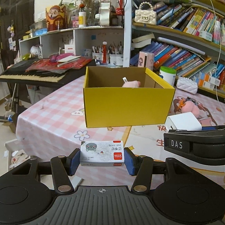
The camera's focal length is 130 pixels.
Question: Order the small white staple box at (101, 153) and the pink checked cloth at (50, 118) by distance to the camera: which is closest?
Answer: The small white staple box

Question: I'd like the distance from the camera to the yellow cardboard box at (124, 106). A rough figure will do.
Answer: 0.32 metres

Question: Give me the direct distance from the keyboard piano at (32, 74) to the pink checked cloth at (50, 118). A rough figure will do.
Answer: 0.56 metres

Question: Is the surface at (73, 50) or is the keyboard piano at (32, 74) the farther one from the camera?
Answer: The surface at (73, 50)

